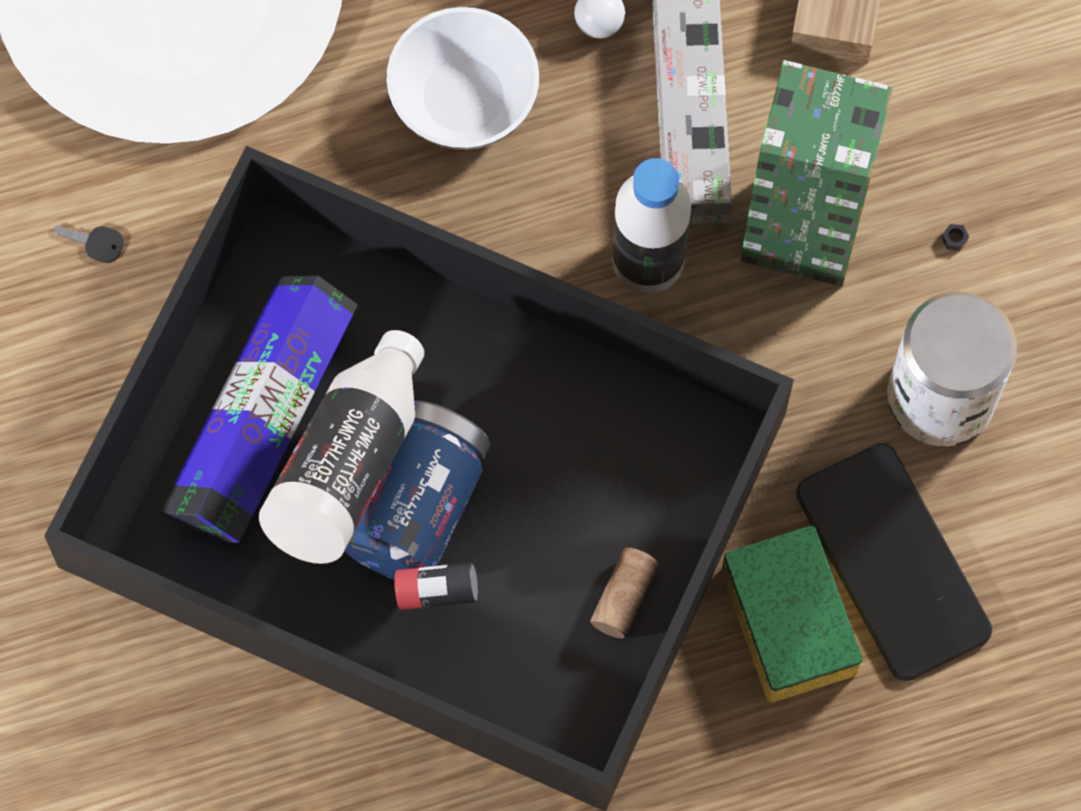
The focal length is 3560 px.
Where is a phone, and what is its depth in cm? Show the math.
Location: (894, 561)
Endpoints: (839, 461), (948, 660)
Size in the image = sqrt((948 - 839)^2 + (660 - 461)^2) = 227 px
Physical size: about 15.3 cm
Depth = focal length * physical size / size in the image = 3560 * 15.3 / 227 = 239.9 cm
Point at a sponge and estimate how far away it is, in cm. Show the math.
Location: (791, 614)
Endpoints: (765, 540), (817, 687)
Size in the image = sqrt((817 - 765)^2 + (687 - 540)^2) = 156 px
Physical size: about 10.2 cm
Depth = focal length * physical size / size in the image = 3560 * 10.2 / 156 = 232.8 cm
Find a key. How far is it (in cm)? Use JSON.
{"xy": [96, 241], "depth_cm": 244.8}
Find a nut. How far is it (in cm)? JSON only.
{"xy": [958, 230], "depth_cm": 245.4}
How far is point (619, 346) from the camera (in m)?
2.413
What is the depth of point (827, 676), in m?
2.330
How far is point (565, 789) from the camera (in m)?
2.321
